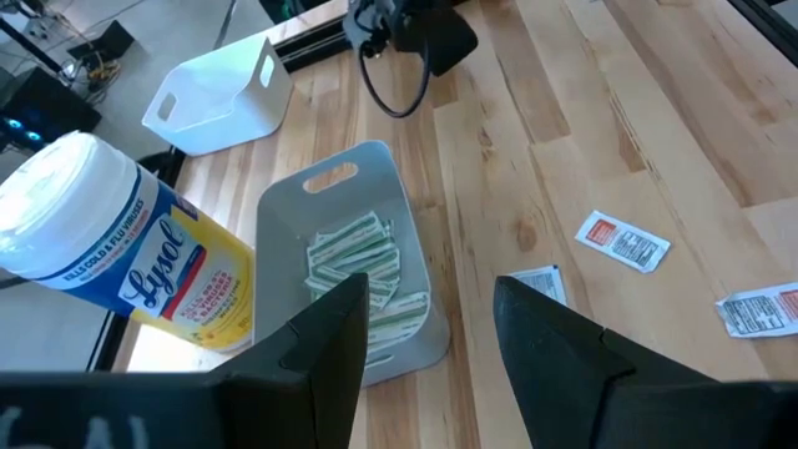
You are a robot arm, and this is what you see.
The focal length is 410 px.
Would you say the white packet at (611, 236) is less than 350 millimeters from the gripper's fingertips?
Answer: yep
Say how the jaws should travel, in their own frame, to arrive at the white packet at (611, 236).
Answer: right: 158 millimeters / down: 62 millimeters / forward: 207 millimeters
